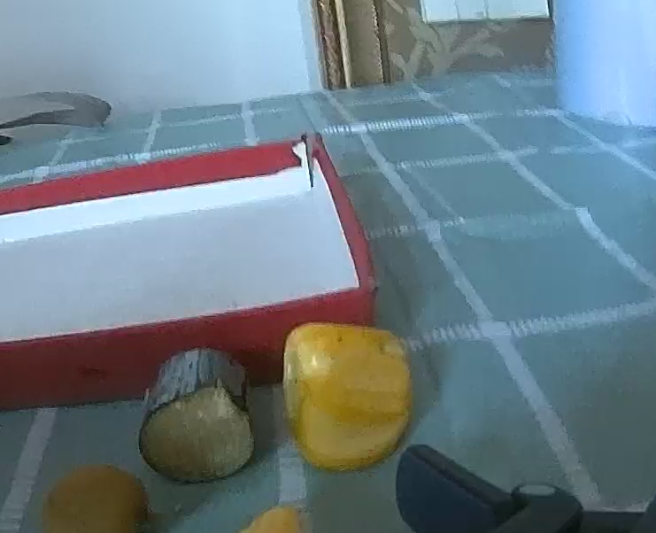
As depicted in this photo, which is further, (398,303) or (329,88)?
(329,88)

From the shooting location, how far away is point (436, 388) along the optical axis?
9.28 inches

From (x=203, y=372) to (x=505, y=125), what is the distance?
0.41 metres

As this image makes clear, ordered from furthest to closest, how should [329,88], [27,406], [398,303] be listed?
[329,88], [398,303], [27,406]

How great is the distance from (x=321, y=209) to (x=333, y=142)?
0.509 ft

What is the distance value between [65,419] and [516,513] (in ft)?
0.63

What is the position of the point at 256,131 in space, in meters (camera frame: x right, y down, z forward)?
(-0.061, -0.119, 0.574)

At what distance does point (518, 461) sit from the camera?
0.651ft

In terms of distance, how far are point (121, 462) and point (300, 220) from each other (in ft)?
0.63

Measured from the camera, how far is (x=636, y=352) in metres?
0.24

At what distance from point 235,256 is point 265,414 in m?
0.13

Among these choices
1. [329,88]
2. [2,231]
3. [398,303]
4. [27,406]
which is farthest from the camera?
[329,88]

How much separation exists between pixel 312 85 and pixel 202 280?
579 millimetres

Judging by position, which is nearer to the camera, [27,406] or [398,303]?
[27,406]

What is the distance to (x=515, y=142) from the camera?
1.606ft

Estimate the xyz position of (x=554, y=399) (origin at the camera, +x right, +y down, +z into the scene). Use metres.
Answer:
(0.083, 0.046, 0.225)

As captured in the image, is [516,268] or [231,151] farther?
[231,151]

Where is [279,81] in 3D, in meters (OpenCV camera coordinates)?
(-0.059, -0.245, 0.857)

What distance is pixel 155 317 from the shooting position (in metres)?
0.29

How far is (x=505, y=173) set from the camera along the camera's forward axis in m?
0.43

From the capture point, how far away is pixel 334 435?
0.19 metres

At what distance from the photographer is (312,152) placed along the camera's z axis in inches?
15.55

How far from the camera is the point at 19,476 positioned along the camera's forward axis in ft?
0.66
